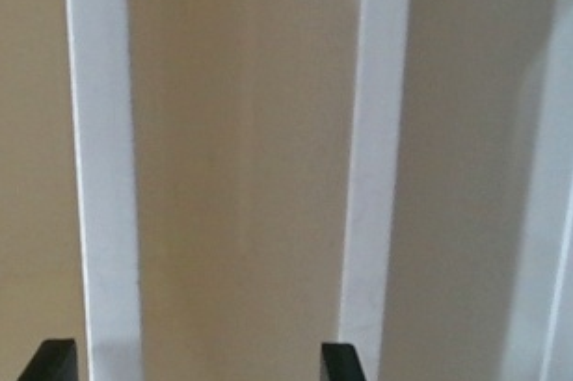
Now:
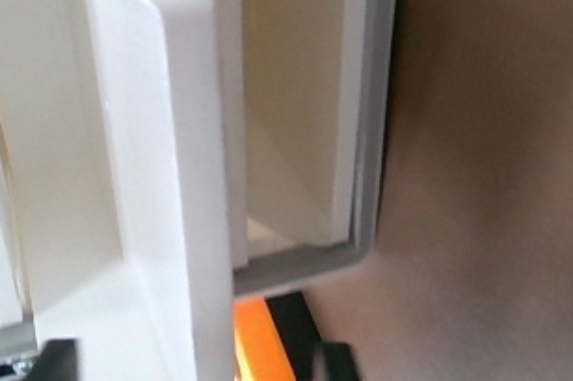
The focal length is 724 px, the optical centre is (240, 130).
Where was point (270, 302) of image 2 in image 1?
out of view
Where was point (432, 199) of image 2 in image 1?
out of view
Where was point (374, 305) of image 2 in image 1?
out of view
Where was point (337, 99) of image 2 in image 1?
out of view
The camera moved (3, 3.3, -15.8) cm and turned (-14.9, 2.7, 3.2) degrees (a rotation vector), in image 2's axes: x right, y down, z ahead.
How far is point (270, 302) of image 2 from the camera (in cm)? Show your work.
Same point in image 1: out of view, so can't triangulate
Depth by eye ≈ 57.8 cm
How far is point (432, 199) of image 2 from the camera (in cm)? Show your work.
Same point in image 1: out of view, so can't triangulate
Depth by eye ≈ 37.3 cm
